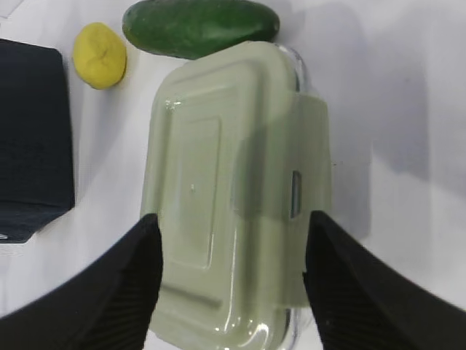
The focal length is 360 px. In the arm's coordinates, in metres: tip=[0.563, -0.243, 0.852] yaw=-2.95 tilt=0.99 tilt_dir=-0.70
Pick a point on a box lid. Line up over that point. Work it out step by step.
Box lid: at (233, 211)
Where the gripper would land: (272, 239)
Offset right in the image ≈ -0.017 m
Offset up in the image ≈ 0.011 m
Image right, in the arm's axes = (cos(yaw), sin(yaw)) = (cos(-2.95), sin(-2.95)) = (-0.982, -0.190)
Image up, in the arm's axes = (-sin(yaw), cos(yaw)) = (0.190, -0.982)
Move = offset right · image right + offset up · image up = -0.017 · (-0.982, -0.190) + 0.011 · (0.190, -0.982) = (0.019, -0.008) m
New position = tip + move = (0.563, -0.243) + (0.019, -0.008) = (0.582, -0.251) m
Distance to move = √(0.019² + (-0.008)²) = 0.021 m
Lined up already (within 0.02 m)? 0.021 ≥ 0.02, so no
